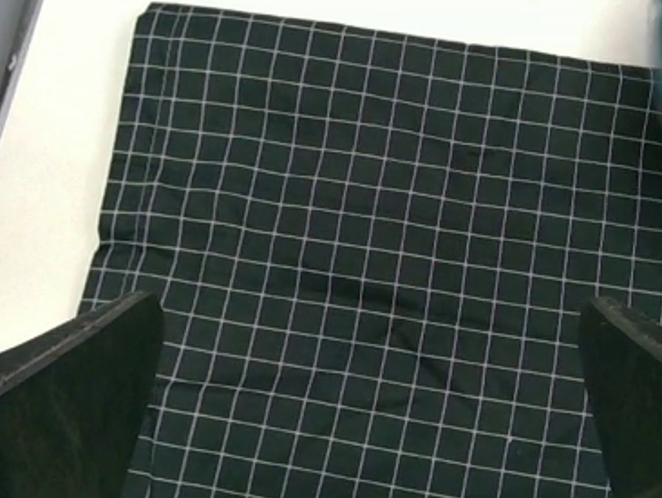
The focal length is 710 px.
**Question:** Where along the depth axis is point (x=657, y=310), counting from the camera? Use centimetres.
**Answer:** Around 34.1 cm.

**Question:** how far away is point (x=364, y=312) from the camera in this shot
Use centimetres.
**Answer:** Around 35.8 cm.

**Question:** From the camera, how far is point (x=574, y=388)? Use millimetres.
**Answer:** Around 339 mm.

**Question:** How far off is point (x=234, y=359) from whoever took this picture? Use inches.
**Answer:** Around 14.2 in.

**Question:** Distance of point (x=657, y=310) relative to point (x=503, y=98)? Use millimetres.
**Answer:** Around 135 mm.

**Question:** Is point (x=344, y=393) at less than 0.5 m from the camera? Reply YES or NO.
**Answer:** YES.

